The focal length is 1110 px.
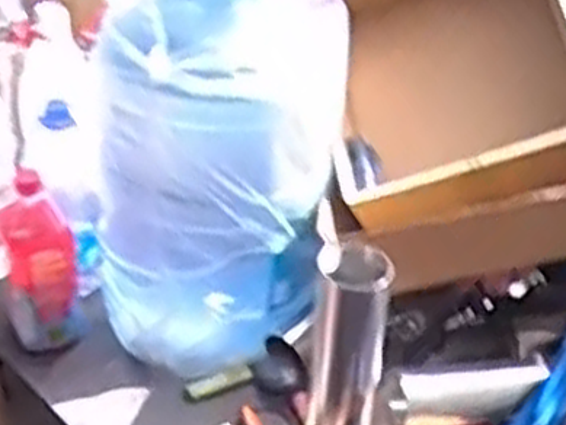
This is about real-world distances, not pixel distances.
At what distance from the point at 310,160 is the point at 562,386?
34.9cm

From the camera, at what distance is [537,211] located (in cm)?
111.1

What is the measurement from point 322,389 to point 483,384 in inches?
7.39

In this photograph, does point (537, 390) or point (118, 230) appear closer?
point (537, 390)

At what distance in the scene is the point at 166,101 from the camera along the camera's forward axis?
112.6cm

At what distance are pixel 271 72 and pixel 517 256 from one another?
31.7 centimetres

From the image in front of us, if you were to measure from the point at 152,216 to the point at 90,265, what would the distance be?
0.216 metres

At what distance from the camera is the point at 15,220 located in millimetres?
1298

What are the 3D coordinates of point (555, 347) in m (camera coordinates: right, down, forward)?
(0.291, 0.144, 1.192)

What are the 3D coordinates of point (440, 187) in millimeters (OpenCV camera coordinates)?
(161, -26, 1153)

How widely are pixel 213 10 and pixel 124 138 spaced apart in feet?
0.544

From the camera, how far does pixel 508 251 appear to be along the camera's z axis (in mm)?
1146

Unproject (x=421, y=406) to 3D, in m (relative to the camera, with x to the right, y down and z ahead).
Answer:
(0.143, 0.202, 1.148)

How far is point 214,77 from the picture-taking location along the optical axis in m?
1.099

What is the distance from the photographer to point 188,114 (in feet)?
3.656

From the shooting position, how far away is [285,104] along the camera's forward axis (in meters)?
1.133

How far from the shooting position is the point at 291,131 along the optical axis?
114.2 centimetres

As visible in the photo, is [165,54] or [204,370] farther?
[204,370]

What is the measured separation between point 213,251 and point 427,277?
0.234 m

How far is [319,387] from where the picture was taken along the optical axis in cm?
107.7
